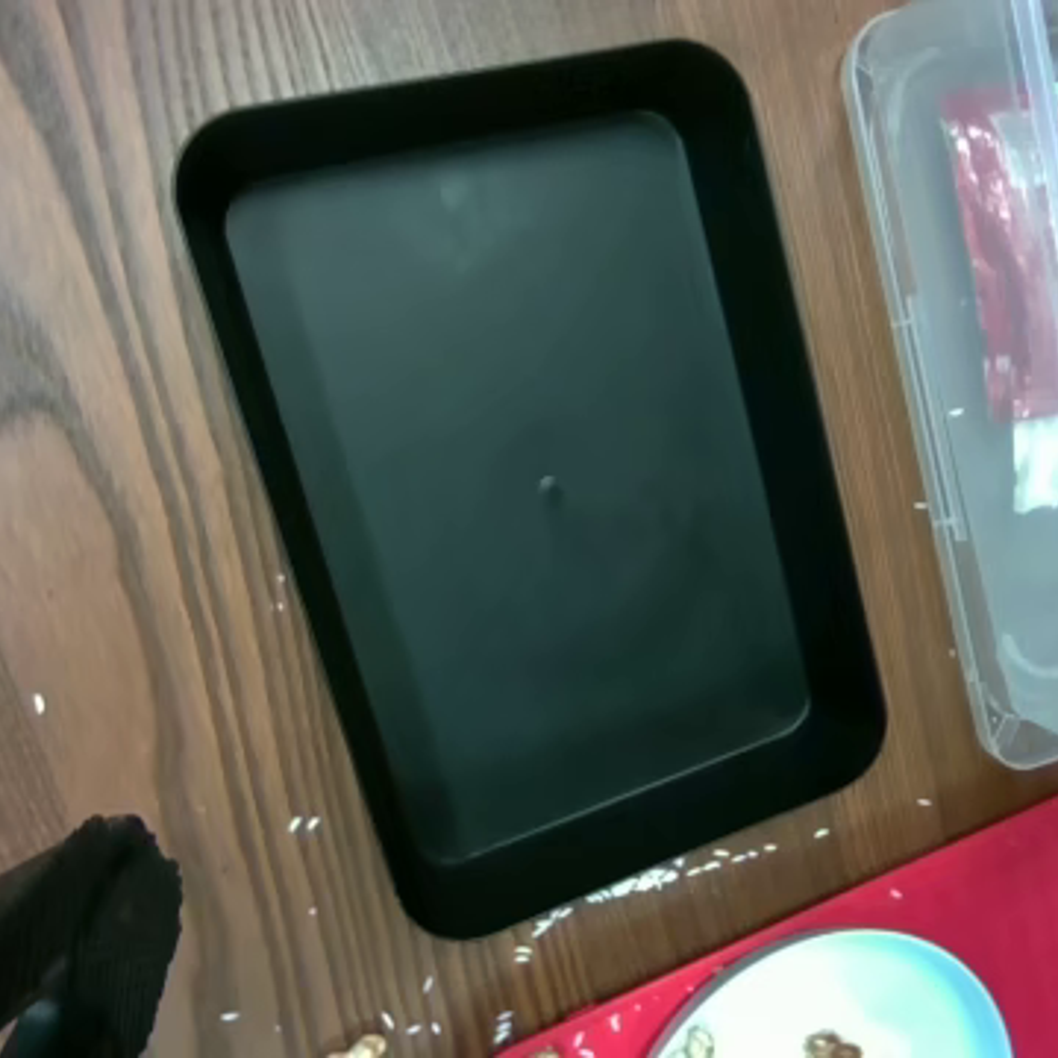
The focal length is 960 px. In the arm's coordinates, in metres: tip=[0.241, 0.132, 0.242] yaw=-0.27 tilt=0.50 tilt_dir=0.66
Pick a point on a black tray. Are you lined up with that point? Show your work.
Black tray: pixel (489, 251)
Going straight down, the gripper lands at: (403, 582)
Gap right in the picture ~ 0.031 m
Gap up in the picture ~ 0.117 m
Picture right, in the arm's axes = (cos(yaw), sin(yaw)) = (cos(-0.27), sin(-0.27)) = (0.964, -0.267)
Picture up, in the arm's axes = (-sin(yaw), cos(yaw)) = (0.267, 0.964)
Move = gap right * picture right + gap up * picture up = 0.031 * (0.964, -0.267) + 0.117 * (0.267, 0.964) = (0.061, 0.105) m
Target = tip + move = (0.241, 0.132) + (0.061, 0.105) = (0.302, 0.237) m
Length of the move = sqrt(0.061**2 + 0.105**2) = 0.121 m
Lined up (within 0.02 m)? 0.121 >= 0.02, so no
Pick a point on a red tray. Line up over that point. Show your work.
Red tray: pixel (985, 897)
Going straight down, the gripper lands at: (403, 582)
Gap right in the picture ~ 0.254 m
Gap up in the picture ~ -0.150 m
Picture right, in the arm's axes = (cos(yaw), sin(yaw)) = (cos(-0.27), sin(-0.27)) = (0.964, -0.267)
Picture up, in the arm's axes = (-sin(yaw), cos(yaw)) = (0.267, 0.964)
Move = gap right * picture right + gap up * picture up = 0.254 * (0.964, -0.267) + (-0.150) * (0.267, 0.964) = (0.205, -0.212) m
Target = tip + move = (0.241, 0.132) + (0.205, -0.212) = (0.446, -0.080) m
Length of the move = sqrt(0.205**2 + (-0.212)**2) = 0.295 m
Lined up to begin with (within 0.02 m)? 0.295 >= 0.02, so no
